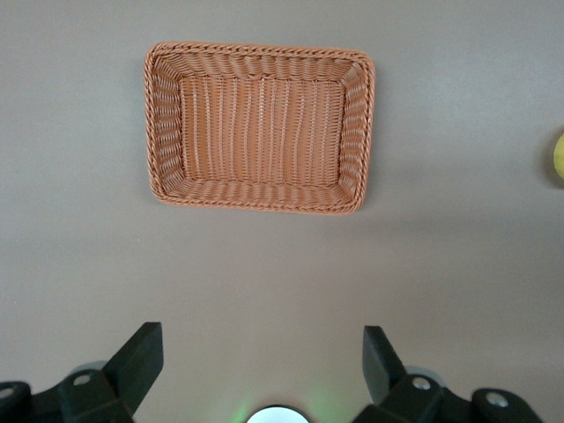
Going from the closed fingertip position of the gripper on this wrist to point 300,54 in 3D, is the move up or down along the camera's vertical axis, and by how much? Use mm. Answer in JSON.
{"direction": "up", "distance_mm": 298}

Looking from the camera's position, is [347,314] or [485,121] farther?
[347,314]

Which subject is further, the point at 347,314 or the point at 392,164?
the point at 347,314

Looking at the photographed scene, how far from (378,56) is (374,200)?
0.781 feet

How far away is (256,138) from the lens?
0.585 meters

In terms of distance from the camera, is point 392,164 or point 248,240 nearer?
point 392,164

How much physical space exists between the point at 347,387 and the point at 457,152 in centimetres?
50.4

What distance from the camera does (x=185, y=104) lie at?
0.574 meters

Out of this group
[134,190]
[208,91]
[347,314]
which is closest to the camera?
[208,91]

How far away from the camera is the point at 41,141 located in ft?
1.982

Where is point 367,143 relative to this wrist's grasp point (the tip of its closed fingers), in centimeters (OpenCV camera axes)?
(13.6, -17.2, 35.4)

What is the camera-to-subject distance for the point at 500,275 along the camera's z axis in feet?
2.066

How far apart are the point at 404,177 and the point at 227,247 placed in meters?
0.341

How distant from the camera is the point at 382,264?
0.633 meters

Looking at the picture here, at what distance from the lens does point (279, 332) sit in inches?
26.50

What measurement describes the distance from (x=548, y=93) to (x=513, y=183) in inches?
5.99

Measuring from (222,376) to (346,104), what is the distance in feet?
1.909

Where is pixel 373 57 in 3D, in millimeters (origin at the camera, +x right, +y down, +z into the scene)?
(144, -257, 553)

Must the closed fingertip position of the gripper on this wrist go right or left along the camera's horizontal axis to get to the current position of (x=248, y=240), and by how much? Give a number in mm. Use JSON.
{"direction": "left", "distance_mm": 58}

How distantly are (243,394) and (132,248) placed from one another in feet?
1.238

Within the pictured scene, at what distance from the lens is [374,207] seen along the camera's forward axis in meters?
0.609

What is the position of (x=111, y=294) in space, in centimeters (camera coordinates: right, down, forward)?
(-34.1, 15.7, 66.8)

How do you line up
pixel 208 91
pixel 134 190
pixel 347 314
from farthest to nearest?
pixel 347 314 → pixel 134 190 → pixel 208 91

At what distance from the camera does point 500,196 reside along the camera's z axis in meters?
0.597

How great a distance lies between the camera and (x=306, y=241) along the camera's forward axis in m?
0.629

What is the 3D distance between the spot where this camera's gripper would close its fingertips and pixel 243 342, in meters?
0.556

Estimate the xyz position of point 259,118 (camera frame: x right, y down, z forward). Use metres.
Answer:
(-0.043, -0.163, 0.577)
